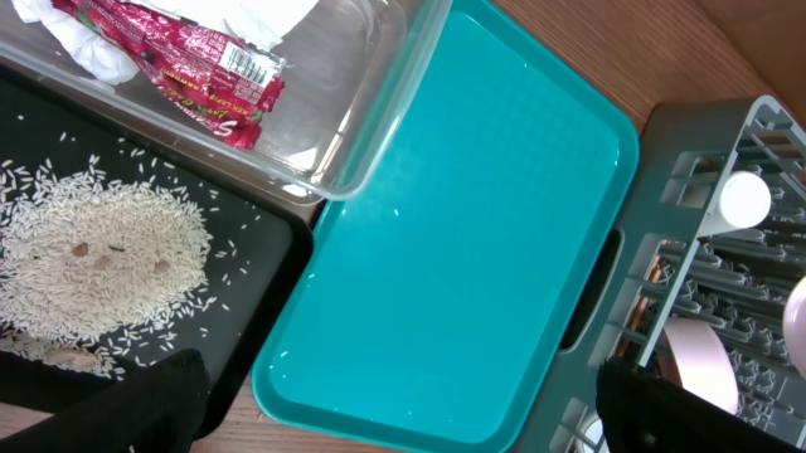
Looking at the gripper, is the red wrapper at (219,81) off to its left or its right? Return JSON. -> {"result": "left"}
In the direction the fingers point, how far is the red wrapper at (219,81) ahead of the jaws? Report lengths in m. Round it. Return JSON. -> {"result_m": 0.22}
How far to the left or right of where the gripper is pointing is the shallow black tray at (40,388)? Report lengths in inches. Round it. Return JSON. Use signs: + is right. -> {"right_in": -10}
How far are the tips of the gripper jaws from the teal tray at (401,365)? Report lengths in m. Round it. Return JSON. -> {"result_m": 0.32}
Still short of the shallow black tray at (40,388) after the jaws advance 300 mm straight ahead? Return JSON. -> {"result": false}
